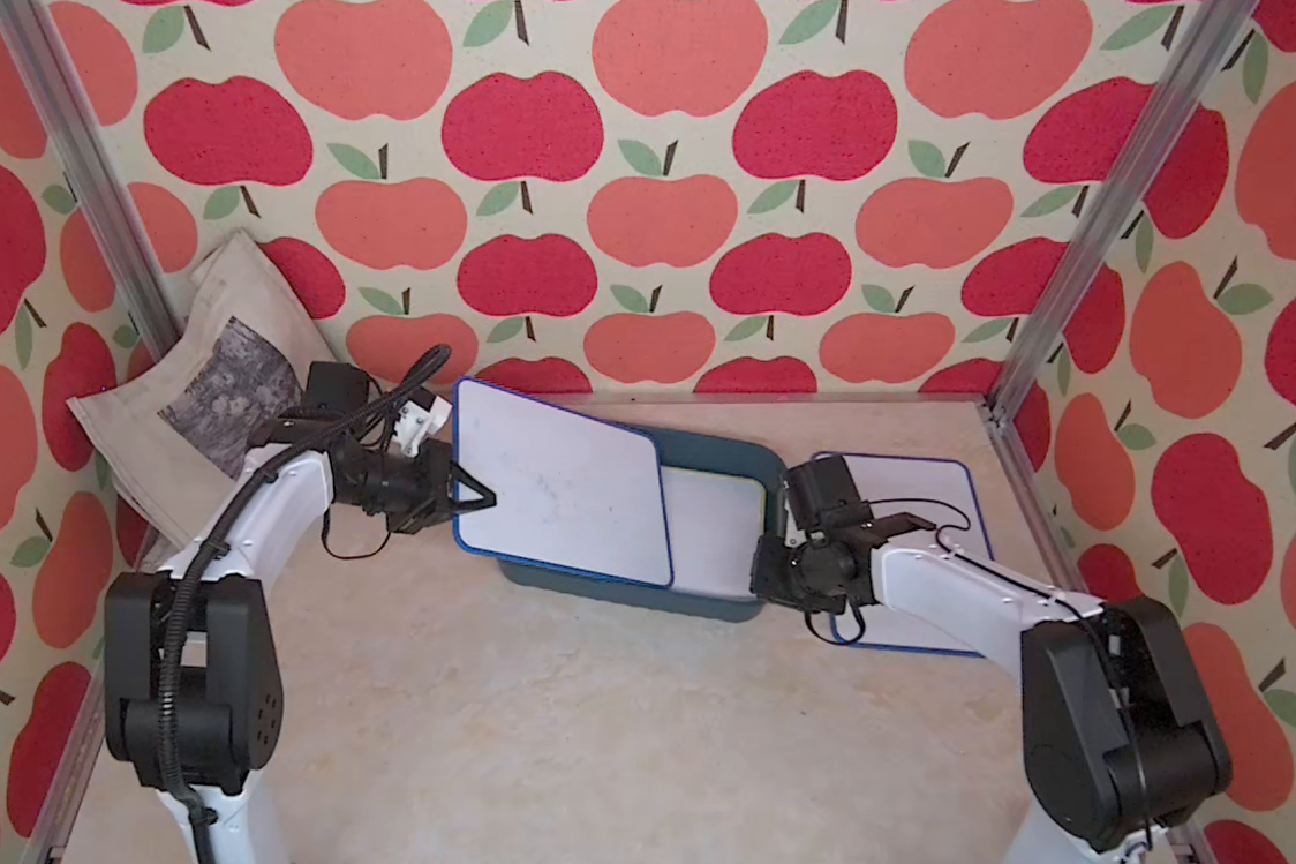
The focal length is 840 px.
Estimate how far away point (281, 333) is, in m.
1.065
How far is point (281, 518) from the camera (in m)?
0.604
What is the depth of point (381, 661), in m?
0.968
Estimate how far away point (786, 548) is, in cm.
88.5
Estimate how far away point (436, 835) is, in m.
0.849
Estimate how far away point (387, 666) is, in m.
0.970
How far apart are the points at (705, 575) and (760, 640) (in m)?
0.102
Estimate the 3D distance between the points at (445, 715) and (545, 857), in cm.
18.9
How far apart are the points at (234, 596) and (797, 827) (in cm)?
62.3
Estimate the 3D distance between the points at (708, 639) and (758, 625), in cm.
6.3
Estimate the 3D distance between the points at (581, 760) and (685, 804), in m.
0.115
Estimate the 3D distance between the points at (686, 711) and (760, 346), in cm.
54.3
